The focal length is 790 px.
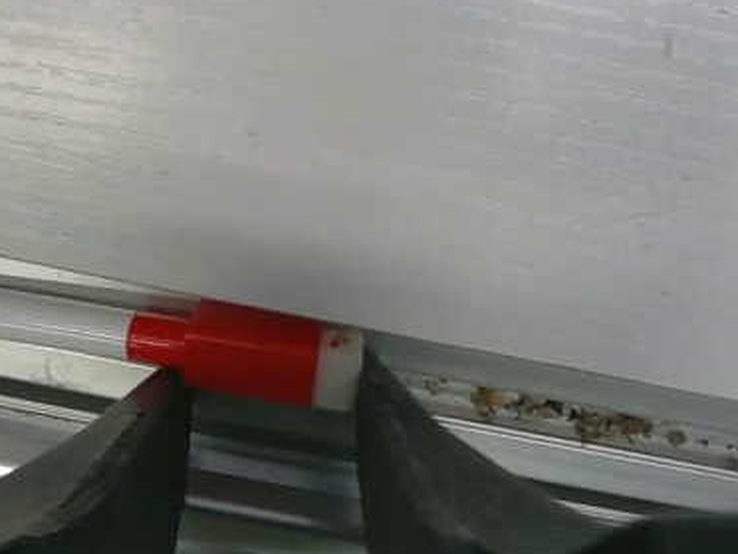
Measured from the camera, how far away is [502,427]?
0.460ft

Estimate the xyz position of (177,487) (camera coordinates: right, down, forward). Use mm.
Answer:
(-32, 35, 127)

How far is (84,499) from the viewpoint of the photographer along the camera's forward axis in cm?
8.2

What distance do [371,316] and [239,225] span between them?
26mm

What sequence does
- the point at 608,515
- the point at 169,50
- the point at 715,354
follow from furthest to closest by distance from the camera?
the point at 608,515
the point at 715,354
the point at 169,50

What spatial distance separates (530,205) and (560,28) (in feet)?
0.082

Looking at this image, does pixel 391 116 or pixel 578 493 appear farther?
pixel 578 493

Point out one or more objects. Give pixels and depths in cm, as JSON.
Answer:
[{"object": "rail groove", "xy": [614, 421], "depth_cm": 14.0}]

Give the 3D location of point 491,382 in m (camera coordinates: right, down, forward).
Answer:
(0.020, 0.018, 0.136)

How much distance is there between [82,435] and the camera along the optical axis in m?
0.103

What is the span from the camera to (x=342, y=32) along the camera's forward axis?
10.8 cm

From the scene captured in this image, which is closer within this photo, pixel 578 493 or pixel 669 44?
pixel 669 44

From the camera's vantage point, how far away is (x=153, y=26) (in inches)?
4.21

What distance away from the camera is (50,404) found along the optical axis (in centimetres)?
13.5

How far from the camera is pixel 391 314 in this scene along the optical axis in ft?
0.413

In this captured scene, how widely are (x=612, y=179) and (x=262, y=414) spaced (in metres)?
0.071

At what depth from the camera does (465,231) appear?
0.394 ft
